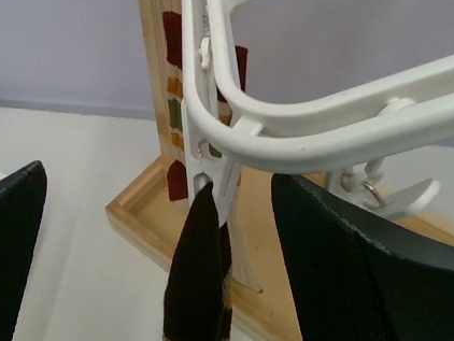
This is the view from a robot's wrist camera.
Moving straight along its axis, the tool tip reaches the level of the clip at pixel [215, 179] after 9mm.
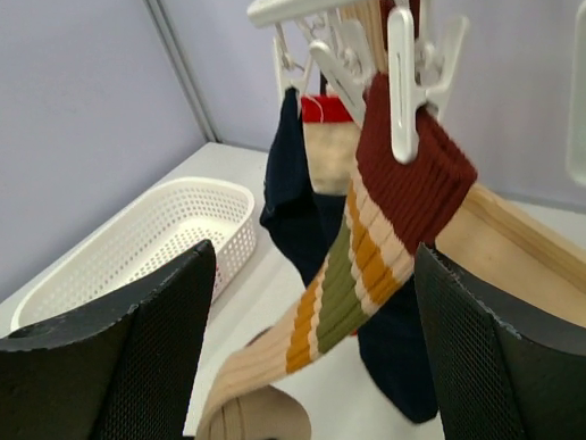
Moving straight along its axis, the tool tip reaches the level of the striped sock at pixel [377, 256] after 17mm.
